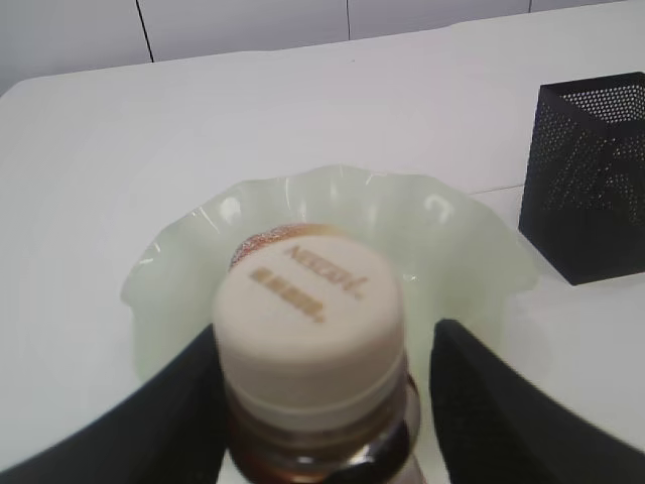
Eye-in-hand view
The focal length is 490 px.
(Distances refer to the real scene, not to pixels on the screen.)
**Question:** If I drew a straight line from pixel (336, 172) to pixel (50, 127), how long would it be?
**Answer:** Measured in 3D, the distance from pixel (336, 172) to pixel (50, 127) is 48.1 cm.

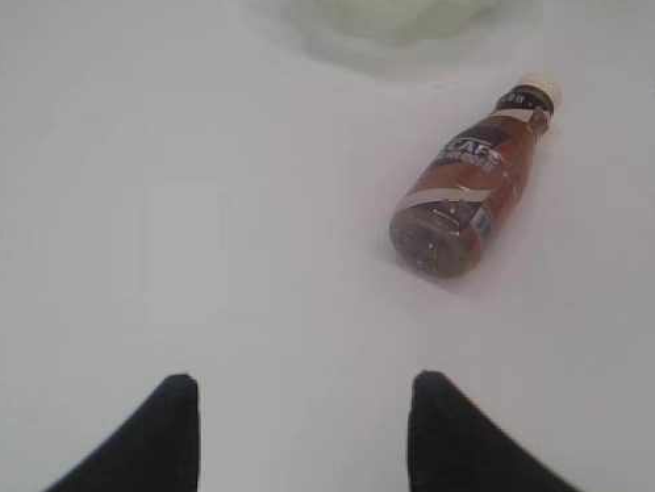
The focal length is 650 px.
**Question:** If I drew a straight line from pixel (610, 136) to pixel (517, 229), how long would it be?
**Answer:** Measured in 3D, the distance from pixel (610, 136) to pixel (517, 229) is 11.4 cm.

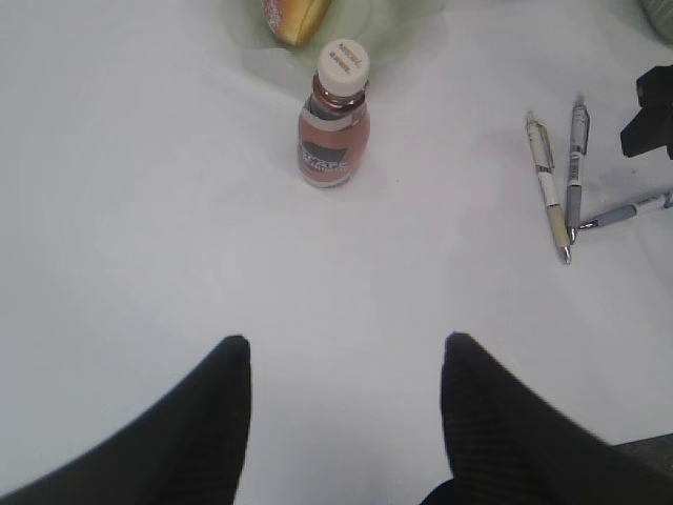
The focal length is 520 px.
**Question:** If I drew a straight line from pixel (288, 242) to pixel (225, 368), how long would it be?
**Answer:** Measured in 3D, the distance from pixel (288, 242) to pixel (225, 368) is 36.1 cm.

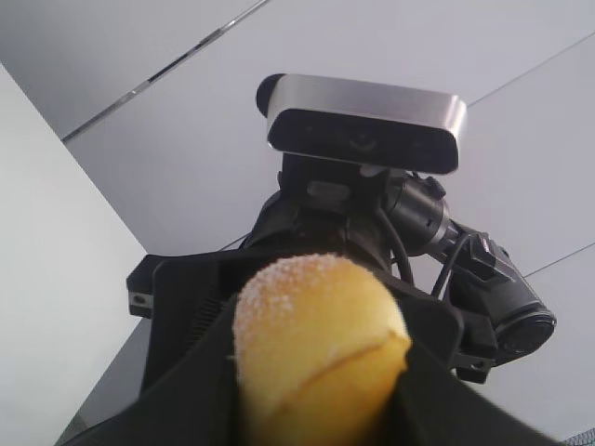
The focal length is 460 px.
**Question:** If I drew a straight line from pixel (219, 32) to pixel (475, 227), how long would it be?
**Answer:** Measured in 3D, the distance from pixel (219, 32) to pixel (475, 227) is 67.9 cm.

